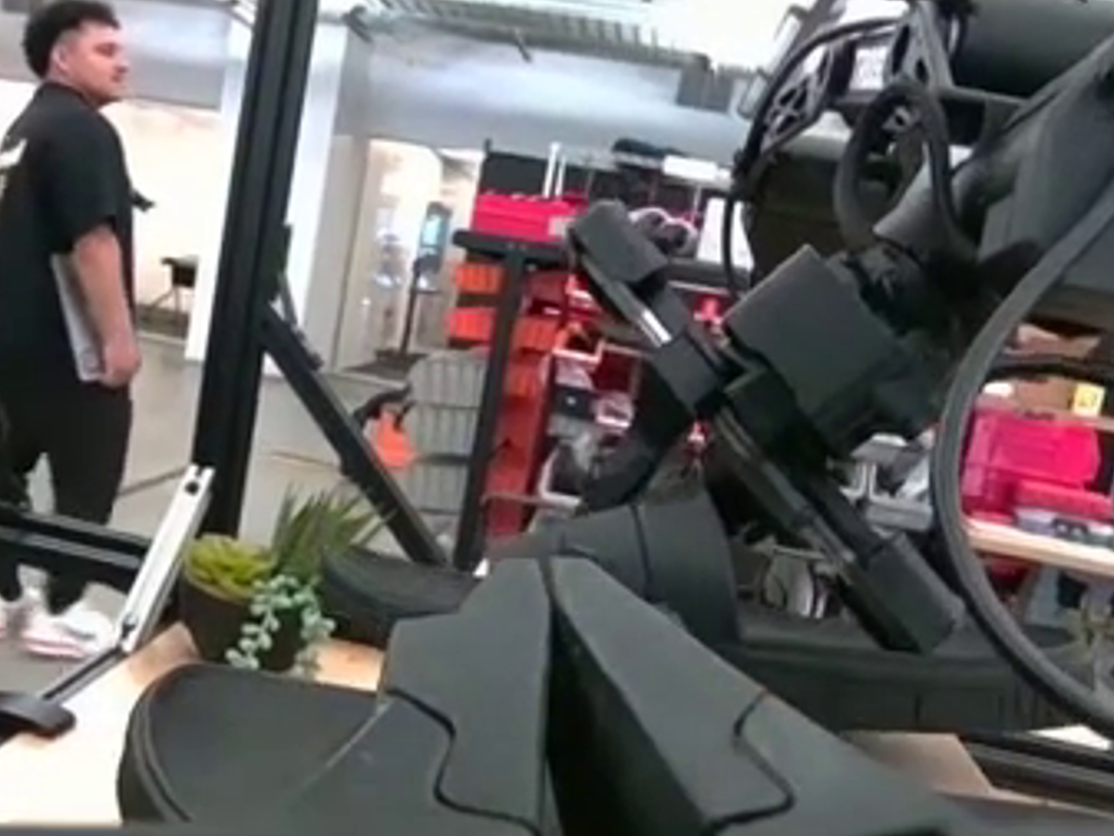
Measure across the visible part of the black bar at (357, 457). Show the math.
Actual size ≈ 21.2 cm
Endpoints: (262, 314), (428, 564)
Size in the image = √((428 - 262)² + (564 - 314)²) = 300 px
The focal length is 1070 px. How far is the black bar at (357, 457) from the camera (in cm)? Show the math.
Depth = focal length × actual size / size in the image = 1070 × 21.2 / 300 = 75.6 cm
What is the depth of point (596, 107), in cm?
491.6
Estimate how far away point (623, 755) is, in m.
0.074
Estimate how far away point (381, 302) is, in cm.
487.6
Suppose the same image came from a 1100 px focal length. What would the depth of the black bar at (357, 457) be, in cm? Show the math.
Depth = focal length × actual size / size in the image = 1100 × 21.2 / 300 = 77.7 cm
